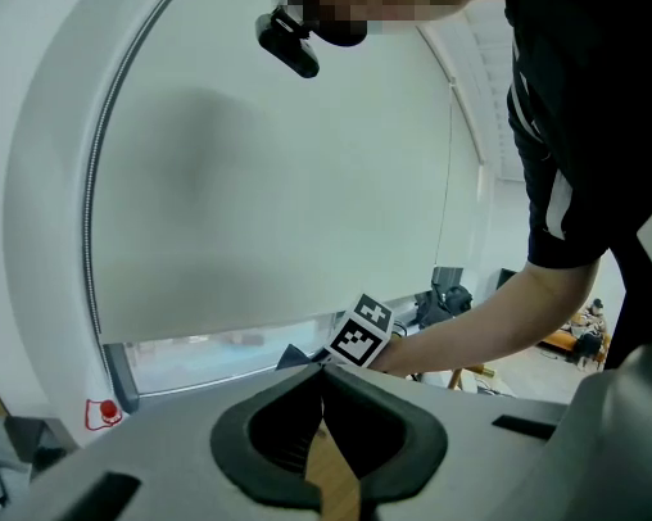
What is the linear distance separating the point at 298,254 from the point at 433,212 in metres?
1.033

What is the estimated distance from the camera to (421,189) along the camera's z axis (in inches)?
38.96

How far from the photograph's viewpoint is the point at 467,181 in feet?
5.727

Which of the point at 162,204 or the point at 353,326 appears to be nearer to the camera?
the point at 353,326

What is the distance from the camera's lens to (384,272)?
85.8cm

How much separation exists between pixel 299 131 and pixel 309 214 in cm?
22.9

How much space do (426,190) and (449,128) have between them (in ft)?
2.554

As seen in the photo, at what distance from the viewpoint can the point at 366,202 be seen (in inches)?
27.07

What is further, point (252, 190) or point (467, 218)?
point (467, 218)

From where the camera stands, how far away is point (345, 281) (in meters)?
0.689

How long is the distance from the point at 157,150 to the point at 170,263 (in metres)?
0.225

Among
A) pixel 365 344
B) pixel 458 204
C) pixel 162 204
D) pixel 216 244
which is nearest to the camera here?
pixel 365 344

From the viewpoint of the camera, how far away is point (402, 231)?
906 millimetres

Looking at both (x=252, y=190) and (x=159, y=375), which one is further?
(x=159, y=375)

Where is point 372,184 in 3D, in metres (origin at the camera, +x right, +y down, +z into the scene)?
(0.176, -0.288, 0.697)

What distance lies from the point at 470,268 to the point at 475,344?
2.924m

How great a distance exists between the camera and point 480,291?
267.5 cm

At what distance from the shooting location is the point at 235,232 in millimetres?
409

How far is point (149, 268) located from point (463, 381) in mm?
1472

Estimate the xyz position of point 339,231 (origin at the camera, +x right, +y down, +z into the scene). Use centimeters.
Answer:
(4.4, -9.4, 62.2)

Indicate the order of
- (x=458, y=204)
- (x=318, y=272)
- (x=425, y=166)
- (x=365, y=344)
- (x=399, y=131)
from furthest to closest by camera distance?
1. (x=458, y=204)
2. (x=425, y=166)
3. (x=399, y=131)
4. (x=318, y=272)
5. (x=365, y=344)

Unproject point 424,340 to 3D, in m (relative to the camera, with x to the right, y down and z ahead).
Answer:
(0.139, 0.112, 0.244)

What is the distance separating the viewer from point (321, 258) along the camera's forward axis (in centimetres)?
59.2
